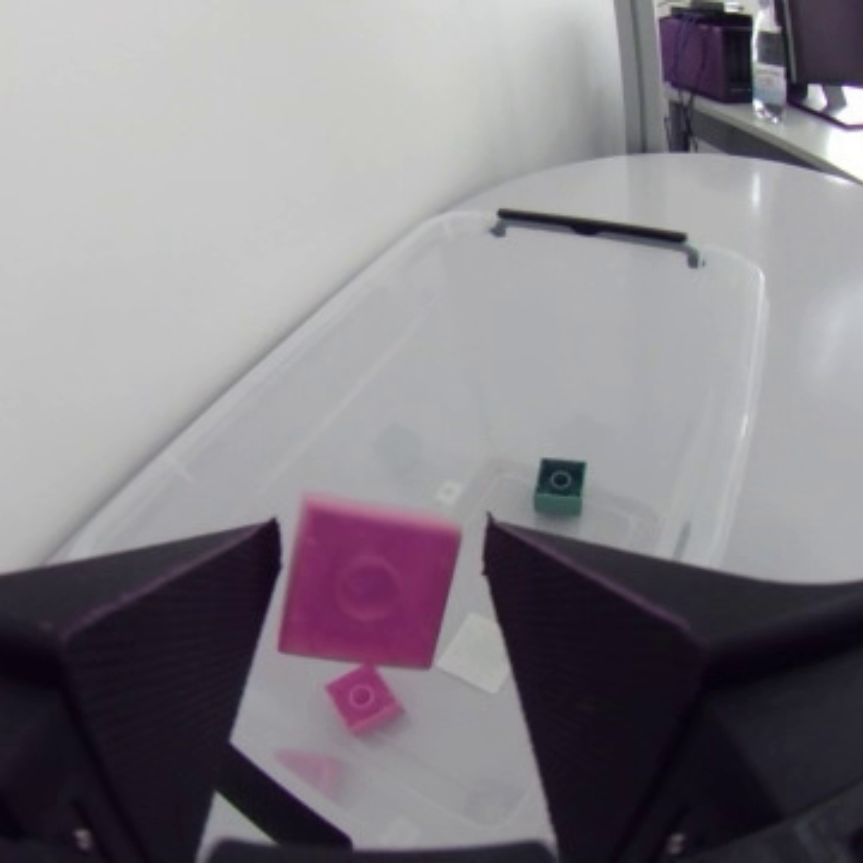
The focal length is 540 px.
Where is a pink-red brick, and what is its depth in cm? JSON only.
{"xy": [363, 595], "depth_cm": 9.8}
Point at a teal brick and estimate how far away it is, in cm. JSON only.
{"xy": [562, 487], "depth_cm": 33.0}
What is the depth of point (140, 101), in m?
0.39
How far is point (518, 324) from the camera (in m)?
0.31
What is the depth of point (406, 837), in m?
0.21
